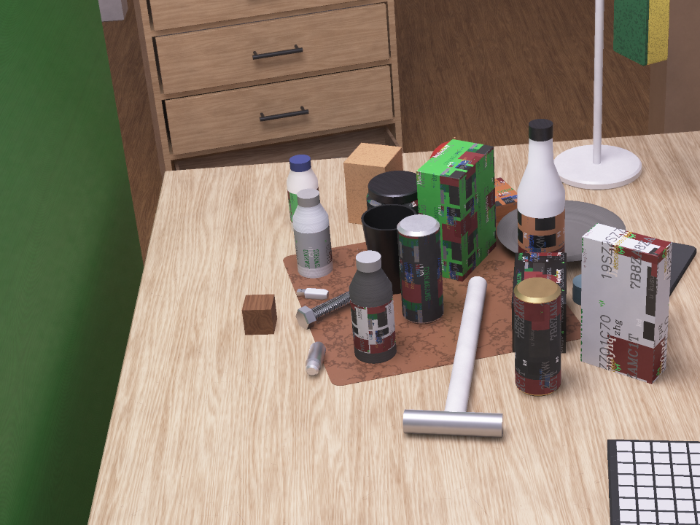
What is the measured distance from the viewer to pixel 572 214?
194.7cm

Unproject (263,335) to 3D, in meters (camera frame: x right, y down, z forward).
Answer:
(-0.110, 0.093, 1.750)

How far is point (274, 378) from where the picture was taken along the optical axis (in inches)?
65.52

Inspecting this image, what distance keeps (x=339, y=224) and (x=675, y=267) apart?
0.486m

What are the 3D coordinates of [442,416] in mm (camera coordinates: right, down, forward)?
(103, 172, 1529)

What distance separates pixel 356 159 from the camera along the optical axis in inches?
76.83

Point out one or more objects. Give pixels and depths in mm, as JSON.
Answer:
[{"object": "plug", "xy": [315, 358], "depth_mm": 1660}, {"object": "box", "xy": [460, 204], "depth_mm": 1771}]

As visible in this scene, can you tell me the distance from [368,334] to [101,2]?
3.283 metres

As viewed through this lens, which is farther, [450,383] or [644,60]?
[644,60]

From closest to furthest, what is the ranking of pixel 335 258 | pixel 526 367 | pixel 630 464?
pixel 630 464 < pixel 526 367 < pixel 335 258

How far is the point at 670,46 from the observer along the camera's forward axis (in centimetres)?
309.1

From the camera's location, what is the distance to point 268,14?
3.210 metres

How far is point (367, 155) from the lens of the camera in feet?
6.429

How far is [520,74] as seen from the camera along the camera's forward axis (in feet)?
13.239

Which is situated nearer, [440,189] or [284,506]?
[284,506]

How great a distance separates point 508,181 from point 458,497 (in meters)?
0.736

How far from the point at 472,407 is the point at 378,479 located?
165 mm

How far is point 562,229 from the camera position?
5.732ft
